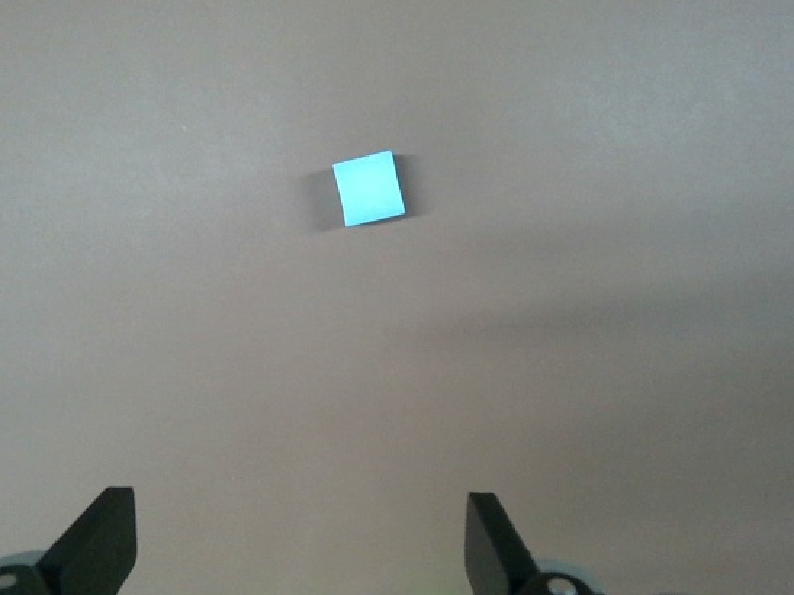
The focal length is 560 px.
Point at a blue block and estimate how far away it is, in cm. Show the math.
Location: (369, 189)
Opposite edges: (362, 157), (375, 219)
Apparent size = √((375 - 362)² + (219 - 157)²) = 63 px
Physical size ≈ 6.1 cm
Depth = focal length · physical size / apparent size = 560 · 6.1 / 63 = 54.2 cm
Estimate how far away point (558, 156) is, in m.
0.576
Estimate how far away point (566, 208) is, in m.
0.586
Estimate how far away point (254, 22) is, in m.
0.563
